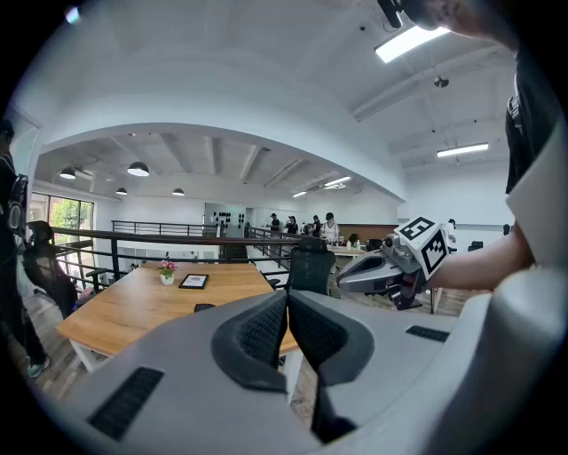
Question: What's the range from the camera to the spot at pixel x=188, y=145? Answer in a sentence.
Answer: The picture puts the spot at pixel x=188, y=145 at a depth of 3.39 m.

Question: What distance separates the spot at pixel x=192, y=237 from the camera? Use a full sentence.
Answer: The distance from the camera to the spot at pixel x=192, y=237 comes out to 1.17 m.

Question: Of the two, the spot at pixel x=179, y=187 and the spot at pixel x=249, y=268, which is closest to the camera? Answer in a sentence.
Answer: Of the spot at pixel x=179, y=187 and the spot at pixel x=249, y=268, the shallower in depth is the spot at pixel x=249, y=268.

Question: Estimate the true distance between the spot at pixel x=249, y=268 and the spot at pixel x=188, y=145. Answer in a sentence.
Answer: The actual distance between the spot at pixel x=249, y=268 and the spot at pixel x=188, y=145 is close to 4.62 m.

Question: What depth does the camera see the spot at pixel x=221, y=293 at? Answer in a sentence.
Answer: Relative to the camera, the spot at pixel x=221, y=293 sits at a depth of 0.67 m.

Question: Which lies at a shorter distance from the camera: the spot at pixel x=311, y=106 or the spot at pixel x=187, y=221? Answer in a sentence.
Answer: In this photo, of the spot at pixel x=311, y=106 and the spot at pixel x=187, y=221, the one closer to the camera is the spot at pixel x=311, y=106.

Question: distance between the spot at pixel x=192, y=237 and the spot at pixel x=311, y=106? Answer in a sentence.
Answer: Between the spot at pixel x=192, y=237 and the spot at pixel x=311, y=106, the distance is 2.49 m.

